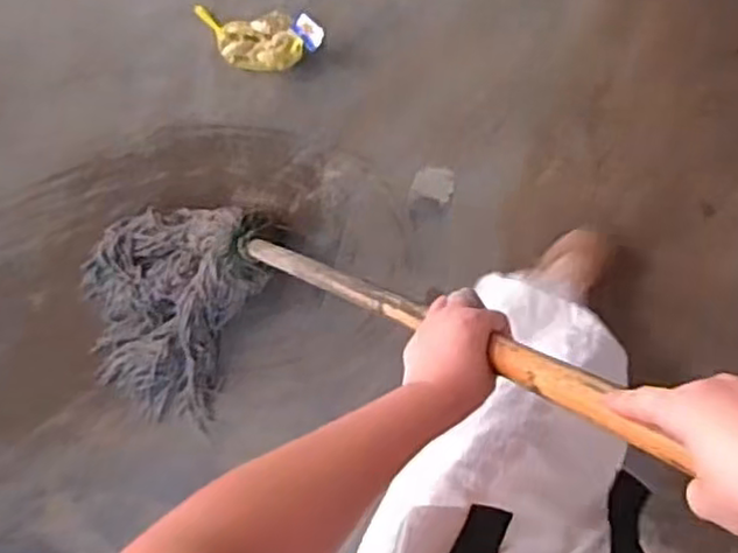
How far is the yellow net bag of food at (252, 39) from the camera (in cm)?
137.0
